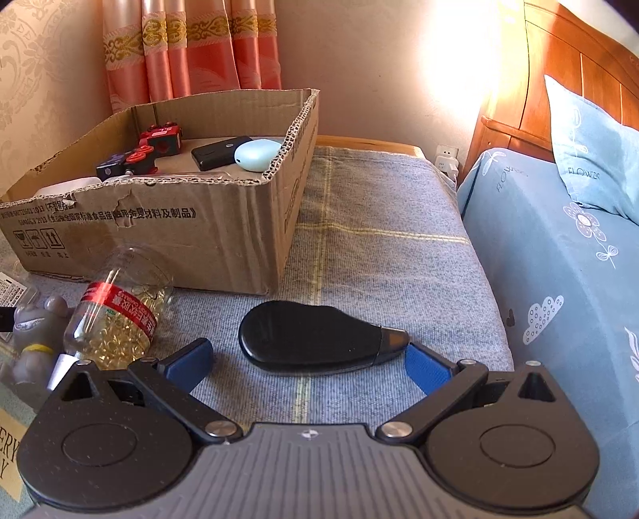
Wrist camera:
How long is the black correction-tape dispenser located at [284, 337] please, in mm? 79 mm.
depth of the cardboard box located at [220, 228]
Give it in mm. 135 mm.
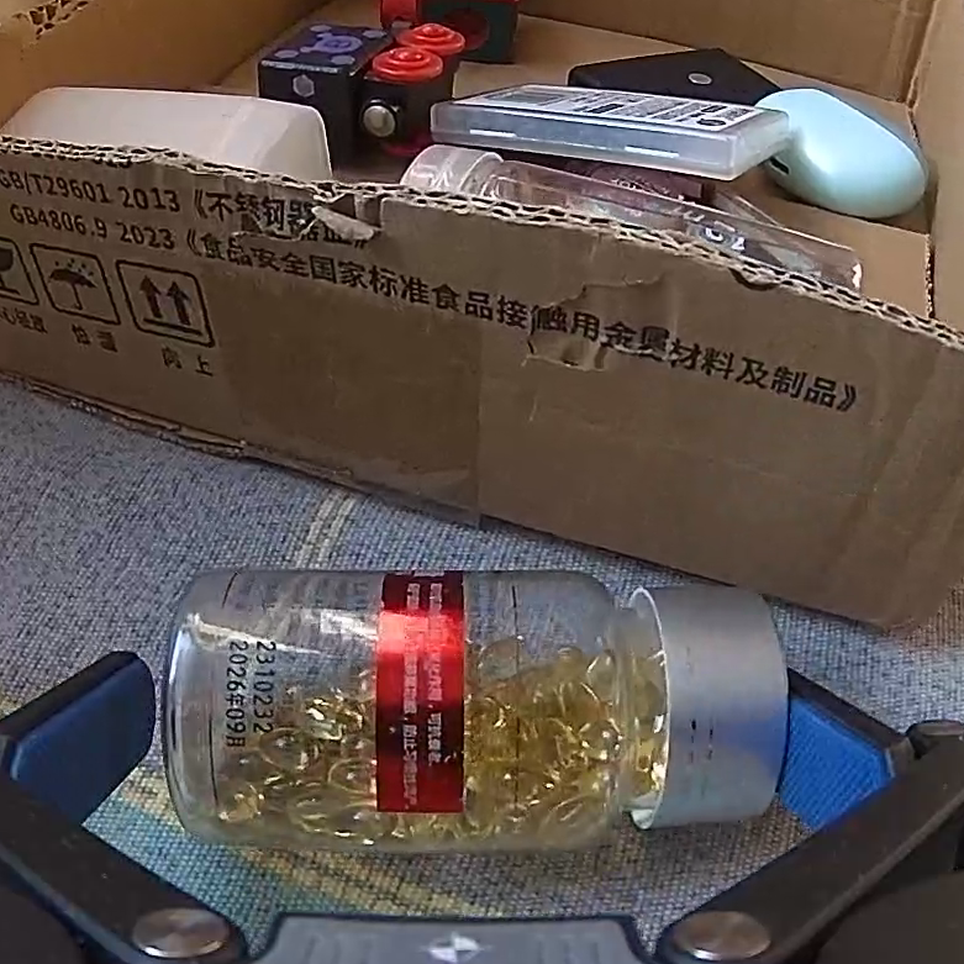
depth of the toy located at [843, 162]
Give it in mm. 231 mm.
